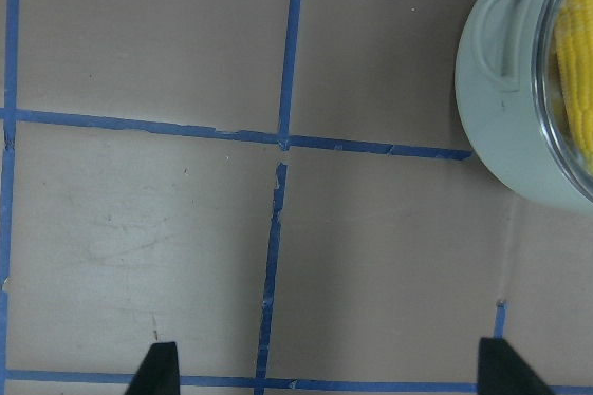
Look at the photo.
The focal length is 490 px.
Q1. How big is the sideways gap from the hand to the corn, and which way?
A: 220 mm right
B: 220 mm left
A1. A

Q2. Would the corn remain out ahead of the end effector after it moves 100 mm forward?
A: No
B: Yes
A2. B

Q3. Before grasping, in my camera's picture, do I need to go up or down to point straight at the corn?
A: up
B: down
A3. A

